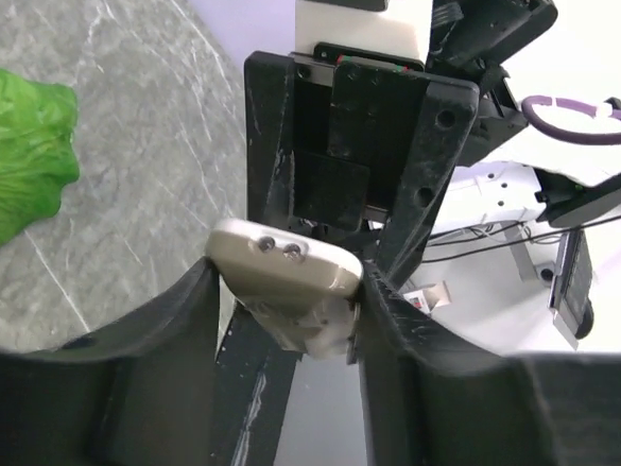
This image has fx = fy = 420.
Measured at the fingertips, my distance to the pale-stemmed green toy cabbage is 0.214 m.
